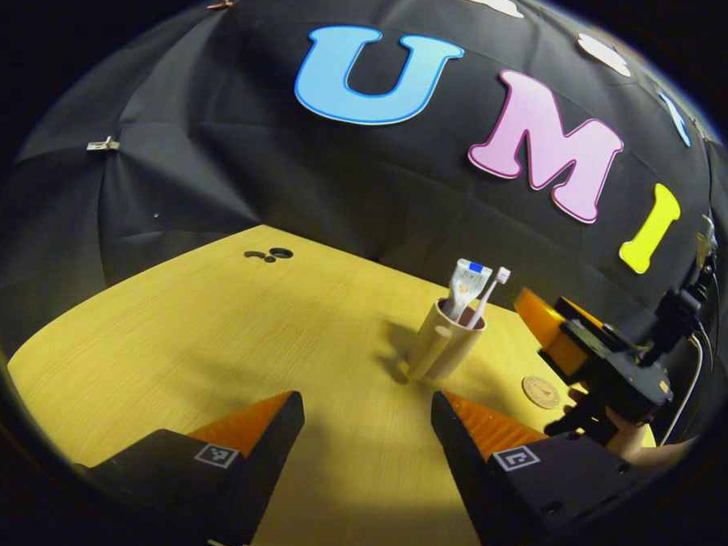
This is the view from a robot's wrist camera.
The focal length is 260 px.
Q: Say whether the spot at pixel (486, 264) is located less than 80 centimetres from the camera that shot this. Write 1 for yes and 0 for no.
A: 1
Q: how far the spot at pixel (262, 199) from the spot at pixel (397, 194)
No need to be exact. Write numbers in words.
A: thirty-two centimetres
Q: How much more distant from the viewpoint is the spot at pixel (397, 194) than the spot at pixel (480, 365)? No need to be exact. Write numbers in words.
A: sixteen centimetres
Q: How far away from the viewer does the spot at pixel (262, 199) sit? No need to be exact. Write numbers in words.
A: fifty-eight centimetres
Q: In this picture, how far from the camera is the spot at pixel (381, 266)? No need to be exact. Write numbers in words.
A: sixty-two centimetres
